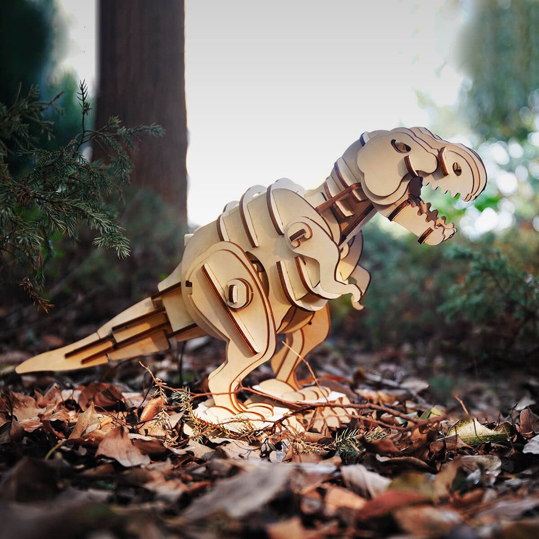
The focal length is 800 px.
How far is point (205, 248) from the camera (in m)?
0.645
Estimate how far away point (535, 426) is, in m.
0.596
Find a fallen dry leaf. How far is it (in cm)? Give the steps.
Position in the image: (241, 492)
Endpoints: (183, 516), (292, 472)
Size in pixels = sqrt((292 - 183)^2 + (516 - 472)^2) = 118 px
Physical size: about 6.4 cm
Depth = focal length * physical size / size in pixels = 800 * 6.4 / 118 = 43.4 cm
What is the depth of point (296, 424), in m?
0.613
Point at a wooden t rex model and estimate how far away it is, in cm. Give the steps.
Position in the image: (282, 266)
Endpoints: (17, 369), (469, 150)
Size in pixels = sqrt((469 - 17)^2 + (369 - 150)^2) = 502 px
Physical size: about 39.3 cm
Depth = focal length * physical size / size in pixels = 800 * 39.3 / 502 = 62.6 cm
